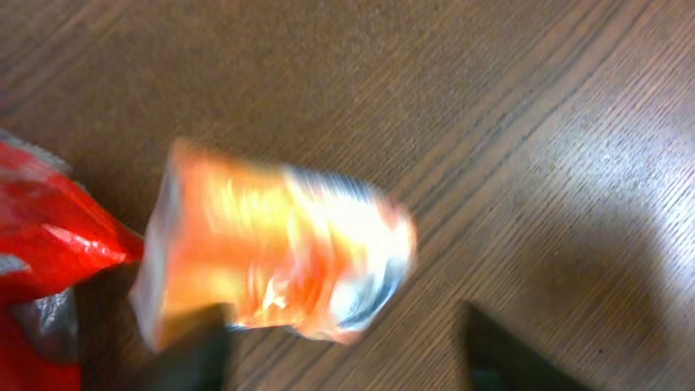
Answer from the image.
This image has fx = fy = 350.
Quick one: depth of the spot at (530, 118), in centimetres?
Approx. 16.1 cm
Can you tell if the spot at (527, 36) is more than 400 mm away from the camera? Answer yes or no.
No
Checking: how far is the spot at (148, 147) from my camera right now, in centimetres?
Approx. 14.8 cm
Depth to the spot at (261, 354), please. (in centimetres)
Approx. 14.7 cm
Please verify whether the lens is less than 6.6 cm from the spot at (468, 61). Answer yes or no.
No
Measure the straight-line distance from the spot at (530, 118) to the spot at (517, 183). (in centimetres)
Approx. 3.1 cm
